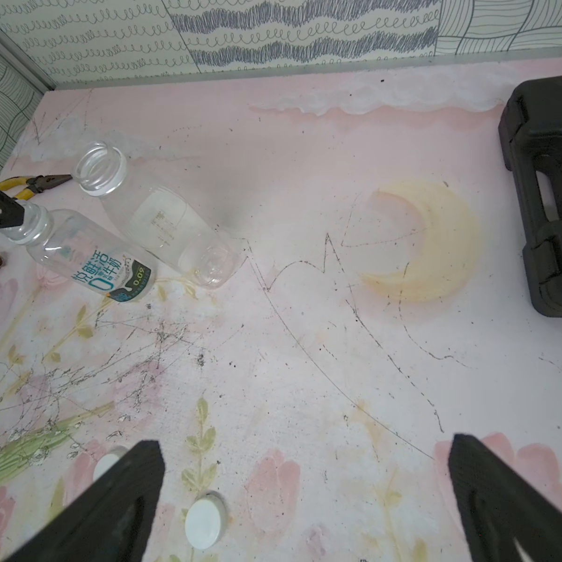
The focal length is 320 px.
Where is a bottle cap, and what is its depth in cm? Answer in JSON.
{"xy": [203, 525], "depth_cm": 30.8}
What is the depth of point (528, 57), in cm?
44.0
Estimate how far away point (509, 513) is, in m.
0.068
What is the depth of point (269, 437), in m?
0.333
